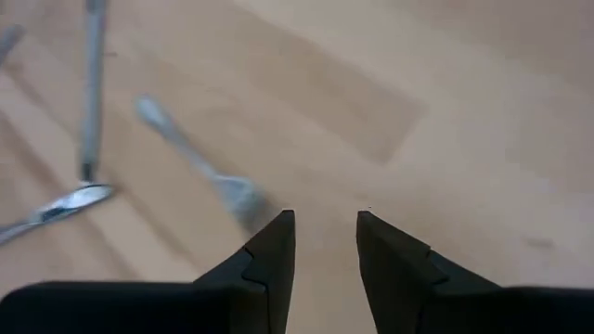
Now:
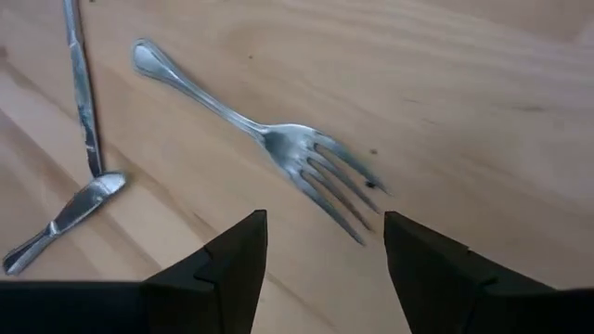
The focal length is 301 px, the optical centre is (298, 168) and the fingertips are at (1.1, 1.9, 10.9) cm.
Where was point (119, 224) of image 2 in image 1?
[98, 225]
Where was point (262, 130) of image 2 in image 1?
[221, 177]
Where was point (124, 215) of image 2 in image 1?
[103, 219]
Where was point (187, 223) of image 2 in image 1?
[158, 234]
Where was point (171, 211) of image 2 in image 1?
[145, 223]
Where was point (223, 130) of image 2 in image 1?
[195, 171]
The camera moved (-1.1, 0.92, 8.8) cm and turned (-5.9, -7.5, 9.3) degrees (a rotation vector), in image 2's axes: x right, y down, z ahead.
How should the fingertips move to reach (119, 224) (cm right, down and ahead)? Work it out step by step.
Same point in image 1: (98, 225)
Lens distortion: small
Corrected for the turn = (98, 225) rotated by (5.9, 7.5, -9.3) degrees = (161, 216)
Disparity in x = 161 - 119 = 42 px
Pixels from centre = 161 - 298 = -137 px
Depth = (focal length × move right - pixels from centre × move ahead) / disparity = (301 × (-1.1) - (-137) × 8.8) / 42 = (-331.1 - (-1205.6)) / 42 = 874.5 / 42 = 20.8 cm
Right of the camera ≈ -12.5 cm
Down from the camera ≈ 3.9 cm
From the fingertips = (right, down, depth) - fingertips = (-12.5, 3.9, 20.8) - (1.1, 1.9, 10.9) = (-13.6, 2.0, 9.9) cm
Between the fingers? no
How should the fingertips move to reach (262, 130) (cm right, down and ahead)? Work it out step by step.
Same point in image 1: (221, 177)
Lens distortion: small
Corrected for the turn = (221, 177) rotated by (5.9, 7.5, -9.3) degrees = (262, 155)
Disparity in y = 155 - 130 = 25 px
Pixels from centre = 155 - 168 = -13 px
Depth = (focal length × move down - pixels from centre × move ahead) / disparity = (301 × 0.92 - (-13) × 8.8) / 25 = (276.92 - (-114.4)) / 25 = 391.32 / 25 = 15.7 cm
Right of the camera = (x - centre x) × depth / focal length = (262 - 298) × 15.7 / 301 = -1.9 cm
Down from the camera = (y - centre y) × depth / focal length = (130 - 168) × 15.7 / 301 = -2.0 cm
From the fingertips = (right, down, depth) - fingertips = (-1.9, -2.0, 15.7) - (1.1, 1.9, 10.9) = (-3.0, -3.9, 4.8) cm
Between the fingers? no
